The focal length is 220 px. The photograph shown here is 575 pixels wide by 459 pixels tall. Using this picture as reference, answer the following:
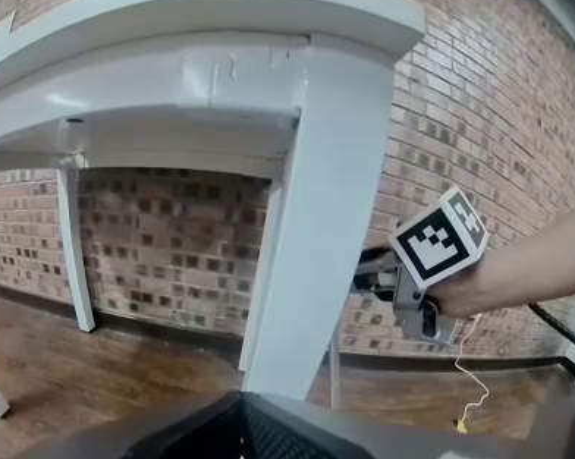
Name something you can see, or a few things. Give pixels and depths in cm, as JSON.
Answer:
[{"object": "table leg", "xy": [336, 175], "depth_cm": 12.7}]

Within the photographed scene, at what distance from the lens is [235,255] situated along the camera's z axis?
2.393 feet

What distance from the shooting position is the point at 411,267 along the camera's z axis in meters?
0.207

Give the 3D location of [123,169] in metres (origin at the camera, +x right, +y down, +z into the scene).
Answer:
(-0.537, -0.235, 0.635)

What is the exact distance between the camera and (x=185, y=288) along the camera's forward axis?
2.378ft

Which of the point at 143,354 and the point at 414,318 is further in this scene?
the point at 143,354

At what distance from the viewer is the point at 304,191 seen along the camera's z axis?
12.7 cm

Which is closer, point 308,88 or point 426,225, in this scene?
point 308,88

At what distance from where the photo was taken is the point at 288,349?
14.2cm

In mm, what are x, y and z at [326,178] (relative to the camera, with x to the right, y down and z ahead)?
(22, -28, 127)

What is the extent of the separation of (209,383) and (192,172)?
0.720m

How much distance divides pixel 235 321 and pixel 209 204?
44.6 cm

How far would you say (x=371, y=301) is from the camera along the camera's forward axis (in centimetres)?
81.7

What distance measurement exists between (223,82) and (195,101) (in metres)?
0.019

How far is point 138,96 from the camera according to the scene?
0.374 ft

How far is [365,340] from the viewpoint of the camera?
2.774ft

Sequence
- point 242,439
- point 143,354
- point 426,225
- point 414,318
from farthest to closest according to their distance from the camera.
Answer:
point 143,354, point 414,318, point 426,225, point 242,439

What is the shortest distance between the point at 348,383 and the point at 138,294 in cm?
92.7
